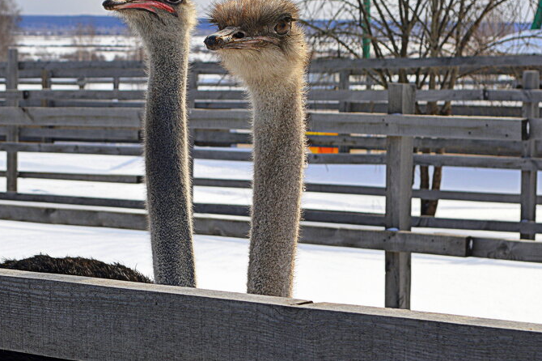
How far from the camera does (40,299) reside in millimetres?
1564

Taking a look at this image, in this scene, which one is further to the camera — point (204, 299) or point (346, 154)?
point (346, 154)

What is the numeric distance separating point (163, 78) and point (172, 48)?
0.33 feet

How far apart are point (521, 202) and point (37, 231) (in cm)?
411

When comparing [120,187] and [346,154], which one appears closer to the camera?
[346,154]

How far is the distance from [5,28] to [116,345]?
68827 mm

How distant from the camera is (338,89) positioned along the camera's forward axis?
972cm

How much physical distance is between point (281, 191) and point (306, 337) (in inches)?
32.8

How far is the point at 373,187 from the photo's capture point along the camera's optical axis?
9.25 metres

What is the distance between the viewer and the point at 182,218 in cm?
271

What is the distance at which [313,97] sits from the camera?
9072 mm

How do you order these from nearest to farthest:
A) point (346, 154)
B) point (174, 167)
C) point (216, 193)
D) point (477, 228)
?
1. point (174, 167)
2. point (477, 228)
3. point (346, 154)
4. point (216, 193)

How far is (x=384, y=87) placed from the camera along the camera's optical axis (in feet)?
32.6

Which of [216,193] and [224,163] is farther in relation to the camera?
[224,163]

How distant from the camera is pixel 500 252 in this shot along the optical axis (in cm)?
440

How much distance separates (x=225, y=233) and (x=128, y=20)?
213 cm

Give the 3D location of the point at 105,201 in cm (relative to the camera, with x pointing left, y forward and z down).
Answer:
(140, 861, 18)

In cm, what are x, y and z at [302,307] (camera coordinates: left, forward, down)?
(-4, 140, 17)

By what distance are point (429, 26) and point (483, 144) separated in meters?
1.66

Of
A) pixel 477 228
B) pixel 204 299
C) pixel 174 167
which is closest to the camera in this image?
pixel 204 299

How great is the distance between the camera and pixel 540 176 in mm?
13694

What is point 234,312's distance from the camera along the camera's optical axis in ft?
4.75

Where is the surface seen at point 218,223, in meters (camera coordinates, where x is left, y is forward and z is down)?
(0.27, 5.12, 0.22)
